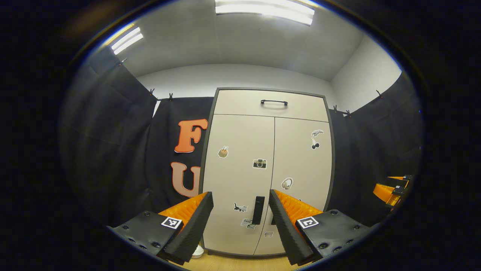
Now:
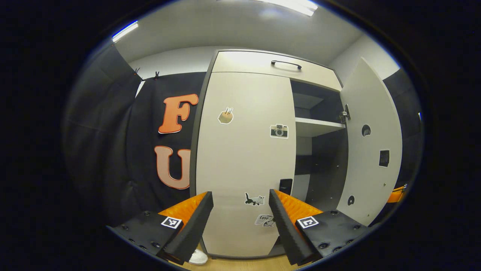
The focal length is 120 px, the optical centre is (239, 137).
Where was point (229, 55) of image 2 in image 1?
[227, 95]
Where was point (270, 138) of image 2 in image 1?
[253, 168]
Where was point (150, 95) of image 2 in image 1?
[166, 115]
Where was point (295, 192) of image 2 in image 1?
hidden
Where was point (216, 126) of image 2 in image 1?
[216, 158]
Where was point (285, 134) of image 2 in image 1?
[263, 166]
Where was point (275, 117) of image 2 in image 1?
[259, 152]
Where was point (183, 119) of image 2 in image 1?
[195, 141]
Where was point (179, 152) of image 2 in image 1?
[192, 168]
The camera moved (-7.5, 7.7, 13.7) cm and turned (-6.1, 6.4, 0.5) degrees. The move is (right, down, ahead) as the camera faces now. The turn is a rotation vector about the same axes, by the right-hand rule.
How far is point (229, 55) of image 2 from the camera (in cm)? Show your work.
In image 1: (227, 95)
Lens distortion: too large to triangulate
Estimated depth ≈ 35.0 cm
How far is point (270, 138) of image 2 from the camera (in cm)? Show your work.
In image 1: (253, 168)
Lens distortion: too large to triangulate
Estimated depth ≈ 29.0 cm
